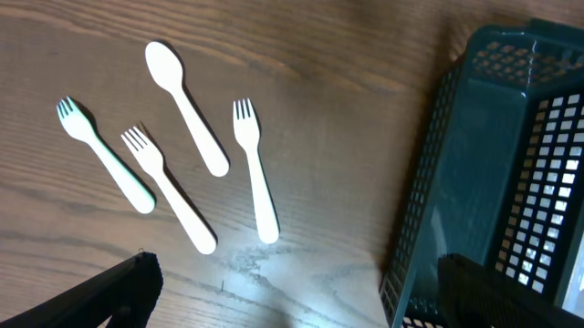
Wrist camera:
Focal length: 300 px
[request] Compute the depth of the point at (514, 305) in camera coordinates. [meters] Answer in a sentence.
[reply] The depth of the point at (514, 305) is 0.060 meters.
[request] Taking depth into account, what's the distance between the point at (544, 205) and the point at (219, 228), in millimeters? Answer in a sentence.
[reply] The point at (544, 205) and the point at (219, 228) sit about 323 millimeters from each other.
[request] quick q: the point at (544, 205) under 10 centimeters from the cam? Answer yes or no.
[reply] No
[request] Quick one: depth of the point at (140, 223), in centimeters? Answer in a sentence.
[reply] Looking through the camera, the point at (140, 223) is about 33.2 centimeters away.
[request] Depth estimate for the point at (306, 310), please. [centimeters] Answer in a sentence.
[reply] Relative to the camera, the point at (306, 310) sits at a depth of 33.2 centimeters.
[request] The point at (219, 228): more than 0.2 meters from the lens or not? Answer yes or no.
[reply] Yes
